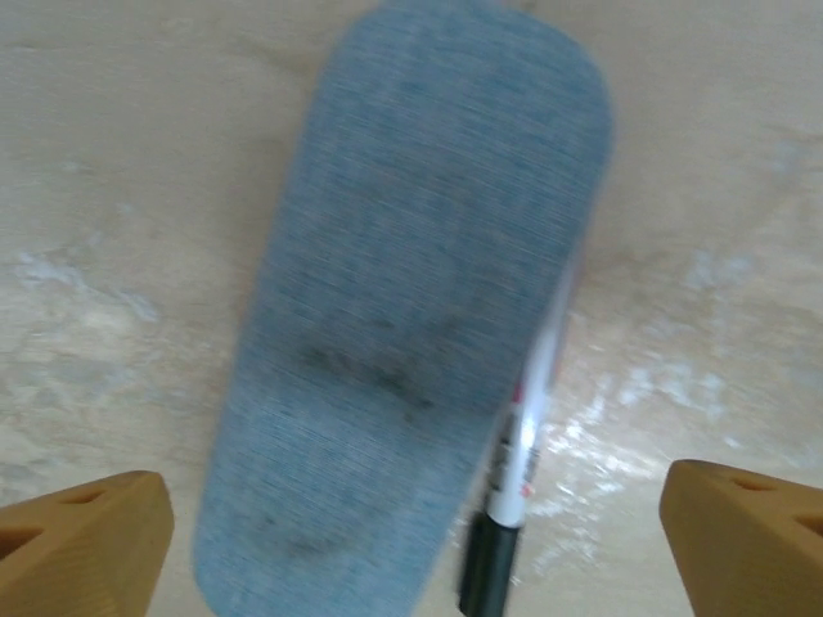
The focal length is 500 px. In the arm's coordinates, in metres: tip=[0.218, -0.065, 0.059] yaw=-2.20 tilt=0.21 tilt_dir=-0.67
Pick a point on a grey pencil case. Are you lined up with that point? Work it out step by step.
Grey pencil case: pixel (412, 310)
Going straight down, the gripper lands at: (410, 459)
Error right in the picture ≈ 0.001 m
Error up in the picture ≈ 0.031 m
Picture right, in the arm's axes = (cos(yaw), sin(yaw)) = (cos(-2.20), sin(-2.20)) = (-0.589, -0.808)
Picture up, in the arm's axes = (-sin(yaw), cos(yaw)) = (0.808, -0.589)
Move = error right × picture right + error up × picture up = 0.001 × (-0.589, -0.808) + 0.031 × (0.808, -0.589) = (0.024, -0.019) m
Target = tip + move = (0.218, -0.065) + (0.024, -0.019) = (0.242, -0.084) m
Length of the move = √(0.024² + (-0.019)²) = 0.031 m
Lined up (within 0.02 m)? 0.031 ≥ 0.02, so no
